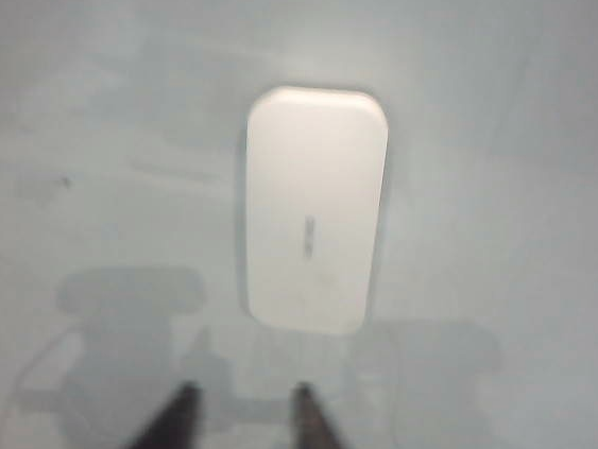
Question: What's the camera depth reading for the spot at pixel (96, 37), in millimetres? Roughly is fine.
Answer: From the viewpoint of this photo, the spot at pixel (96, 37) is 222 mm away.

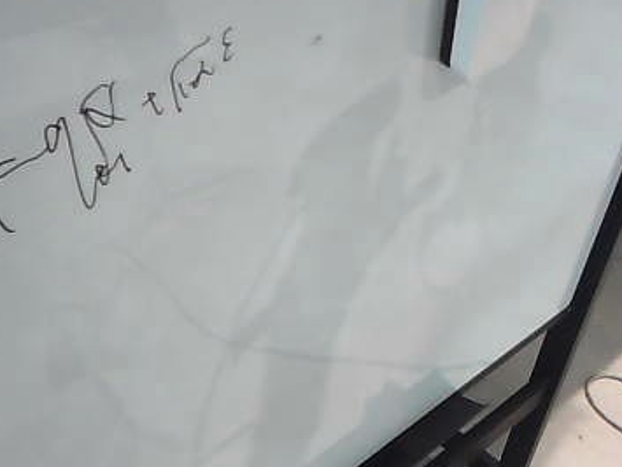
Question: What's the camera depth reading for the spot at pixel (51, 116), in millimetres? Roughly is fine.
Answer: From the viewpoint of this photo, the spot at pixel (51, 116) is 343 mm away.

